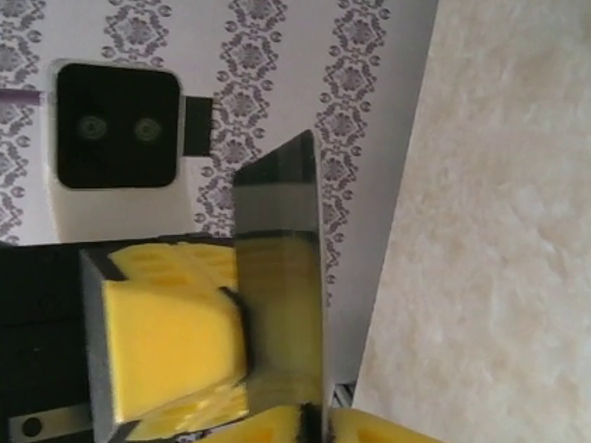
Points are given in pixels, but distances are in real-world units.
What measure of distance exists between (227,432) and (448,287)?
485 mm

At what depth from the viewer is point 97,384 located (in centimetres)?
14.8

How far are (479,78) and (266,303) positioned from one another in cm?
49.1

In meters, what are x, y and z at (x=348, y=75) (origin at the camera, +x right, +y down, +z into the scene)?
(0.068, -0.188, 0.712)

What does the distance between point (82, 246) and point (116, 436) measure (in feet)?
0.22

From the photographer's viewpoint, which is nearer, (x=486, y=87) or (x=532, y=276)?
(x=532, y=276)

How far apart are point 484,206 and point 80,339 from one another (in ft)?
1.30

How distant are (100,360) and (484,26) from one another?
515 mm

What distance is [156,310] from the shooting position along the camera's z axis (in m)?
0.13

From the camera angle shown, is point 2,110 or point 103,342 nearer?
point 103,342

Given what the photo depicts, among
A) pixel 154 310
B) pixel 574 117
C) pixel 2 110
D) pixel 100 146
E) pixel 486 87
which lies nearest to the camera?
pixel 154 310

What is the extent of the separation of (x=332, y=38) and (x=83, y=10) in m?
0.29

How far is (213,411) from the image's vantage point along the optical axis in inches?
5.80

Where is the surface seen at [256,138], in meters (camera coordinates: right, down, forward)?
(-0.048, -0.105, 0.704)

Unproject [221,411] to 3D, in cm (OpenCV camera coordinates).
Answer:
(-2.0, 5.1, 15.0)

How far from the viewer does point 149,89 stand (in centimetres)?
19.5

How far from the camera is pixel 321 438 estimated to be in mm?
80

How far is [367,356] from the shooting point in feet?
2.31

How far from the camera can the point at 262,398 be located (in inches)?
4.55

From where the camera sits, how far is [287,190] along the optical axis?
0.09m

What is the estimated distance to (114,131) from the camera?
19.4 cm

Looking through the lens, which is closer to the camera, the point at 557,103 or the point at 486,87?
the point at 557,103

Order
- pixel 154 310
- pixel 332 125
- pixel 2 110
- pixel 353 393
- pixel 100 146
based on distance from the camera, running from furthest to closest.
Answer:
pixel 353 393
pixel 332 125
pixel 2 110
pixel 100 146
pixel 154 310
